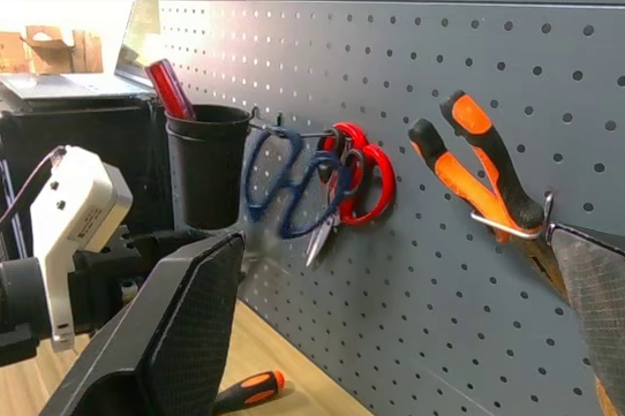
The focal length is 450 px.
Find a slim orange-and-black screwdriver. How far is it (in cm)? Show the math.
Location: (247, 392)
Endpoints: (242, 379), (251, 407)
Size in the image = sqrt((251 - 242)^2 + (407 - 379)^2) = 29 px
Physical size: about 2.8 cm
Depth = focal length * physical size / size in the image = 450 * 2.8 / 29 = 43.4 cm
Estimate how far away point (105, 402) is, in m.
0.06
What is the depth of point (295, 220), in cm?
50.3
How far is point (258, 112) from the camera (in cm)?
51.1
